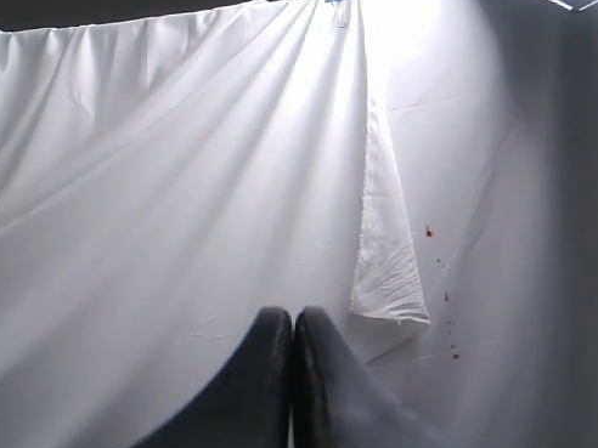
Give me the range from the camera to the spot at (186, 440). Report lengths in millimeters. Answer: I'd say 69 millimeters.
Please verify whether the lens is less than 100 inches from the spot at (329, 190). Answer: Yep
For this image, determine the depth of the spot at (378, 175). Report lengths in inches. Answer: Looks like 49.6 inches.
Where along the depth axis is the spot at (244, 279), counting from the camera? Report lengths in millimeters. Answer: Its depth is about 1255 millimeters.
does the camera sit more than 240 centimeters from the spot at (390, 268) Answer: Nope
